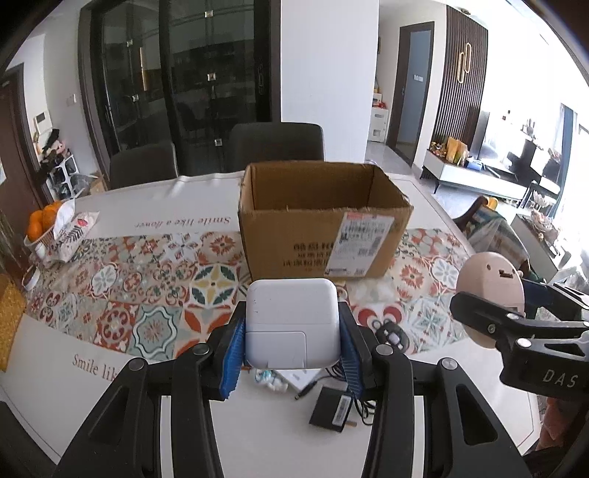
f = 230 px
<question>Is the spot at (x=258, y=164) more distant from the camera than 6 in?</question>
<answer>Yes.</answer>
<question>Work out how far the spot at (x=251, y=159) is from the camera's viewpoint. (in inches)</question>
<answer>31.8 in.</answer>
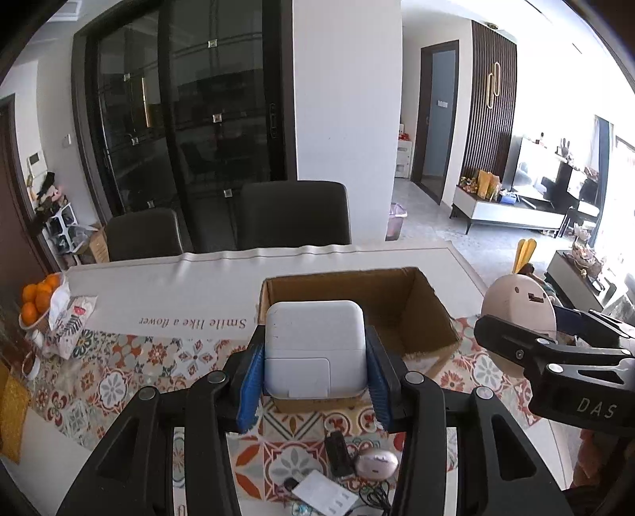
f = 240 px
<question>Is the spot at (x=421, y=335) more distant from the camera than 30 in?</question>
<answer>No.</answer>
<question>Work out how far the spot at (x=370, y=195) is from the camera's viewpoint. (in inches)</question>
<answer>57.2 in.</answer>
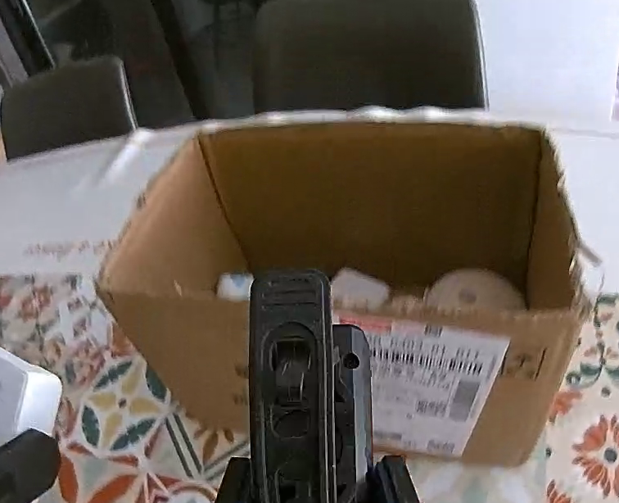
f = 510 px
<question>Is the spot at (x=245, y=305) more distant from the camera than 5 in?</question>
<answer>Yes.</answer>
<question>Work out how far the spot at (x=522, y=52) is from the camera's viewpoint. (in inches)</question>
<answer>49.7 in.</answer>
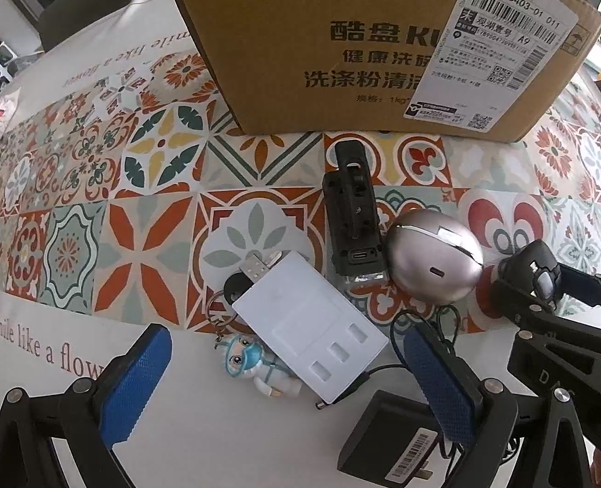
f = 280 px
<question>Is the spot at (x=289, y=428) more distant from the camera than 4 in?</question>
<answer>Yes.</answer>
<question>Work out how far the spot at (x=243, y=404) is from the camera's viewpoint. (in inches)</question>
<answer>6.0 in.</answer>
